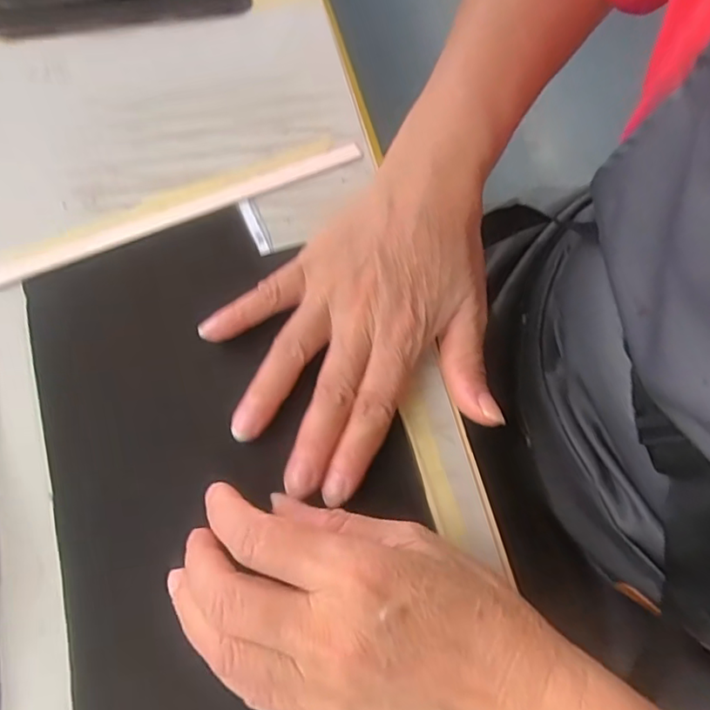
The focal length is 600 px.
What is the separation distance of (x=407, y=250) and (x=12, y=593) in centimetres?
24.6

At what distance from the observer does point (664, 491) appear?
0.307m

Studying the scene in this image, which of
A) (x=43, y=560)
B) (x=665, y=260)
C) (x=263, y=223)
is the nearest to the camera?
(x=665, y=260)

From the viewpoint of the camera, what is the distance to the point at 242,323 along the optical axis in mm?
308

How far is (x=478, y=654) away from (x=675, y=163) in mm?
201

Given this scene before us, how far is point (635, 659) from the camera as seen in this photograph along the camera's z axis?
0.346m

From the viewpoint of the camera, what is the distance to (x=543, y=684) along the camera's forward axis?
0.695ft

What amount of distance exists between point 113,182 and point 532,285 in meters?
0.285

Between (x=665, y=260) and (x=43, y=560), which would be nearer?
(x=665, y=260)

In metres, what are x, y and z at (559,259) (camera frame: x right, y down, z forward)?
(0.140, -0.066, 0.413)

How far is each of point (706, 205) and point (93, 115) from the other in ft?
1.076

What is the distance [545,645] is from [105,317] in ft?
0.870

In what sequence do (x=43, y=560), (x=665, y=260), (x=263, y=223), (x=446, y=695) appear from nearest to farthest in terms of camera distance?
(x=446, y=695), (x=665, y=260), (x=43, y=560), (x=263, y=223)

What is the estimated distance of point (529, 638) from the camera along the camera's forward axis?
220mm

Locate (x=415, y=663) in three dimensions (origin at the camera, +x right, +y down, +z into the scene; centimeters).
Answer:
(2.1, 10.7, 20.9)

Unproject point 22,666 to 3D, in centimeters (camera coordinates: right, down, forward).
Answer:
(-14.7, 13.7, 25.9)

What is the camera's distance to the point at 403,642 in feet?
0.683

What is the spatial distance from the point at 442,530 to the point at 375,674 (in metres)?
0.094

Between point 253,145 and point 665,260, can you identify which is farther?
point 253,145

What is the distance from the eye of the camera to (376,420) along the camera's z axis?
28.8 cm

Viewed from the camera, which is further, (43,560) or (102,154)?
(102,154)

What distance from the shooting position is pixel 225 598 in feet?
0.699

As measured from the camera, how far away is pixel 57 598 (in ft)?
0.884
